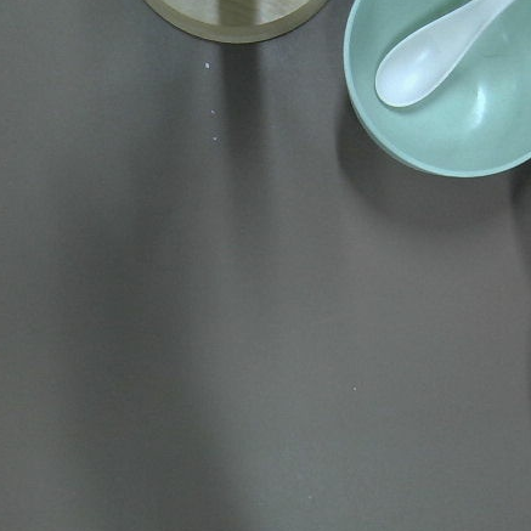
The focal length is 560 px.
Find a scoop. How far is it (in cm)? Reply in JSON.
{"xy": [427, 56], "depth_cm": 34.8}
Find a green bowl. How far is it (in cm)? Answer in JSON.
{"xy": [507, 99], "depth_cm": 35.2}
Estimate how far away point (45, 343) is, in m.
0.355
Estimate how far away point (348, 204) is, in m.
0.363
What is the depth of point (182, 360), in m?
0.358
